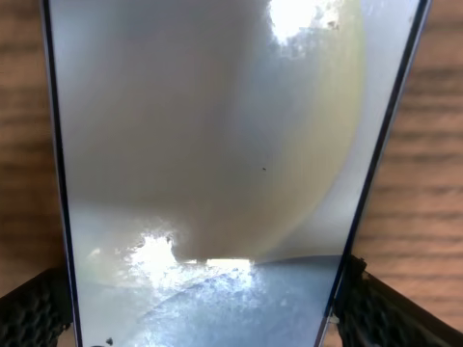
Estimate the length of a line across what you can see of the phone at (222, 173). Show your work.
True size ≈ 8.3 cm
Endpoints: (58, 173), (372, 173)
Apparent size = 372 - 58 = 314 px
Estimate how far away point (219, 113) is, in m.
0.074
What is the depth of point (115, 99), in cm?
7.3
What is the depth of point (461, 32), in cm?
7.1
